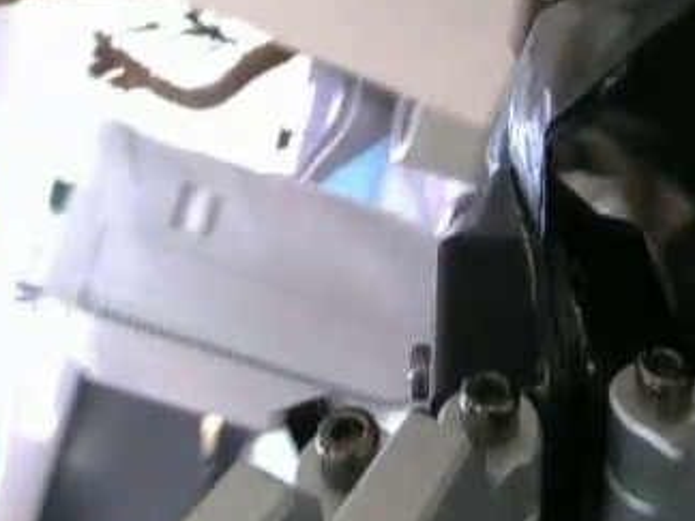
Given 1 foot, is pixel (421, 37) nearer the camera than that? no
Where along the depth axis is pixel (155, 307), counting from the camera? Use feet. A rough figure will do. 4 feet
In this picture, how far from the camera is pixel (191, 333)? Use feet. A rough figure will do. 4 feet
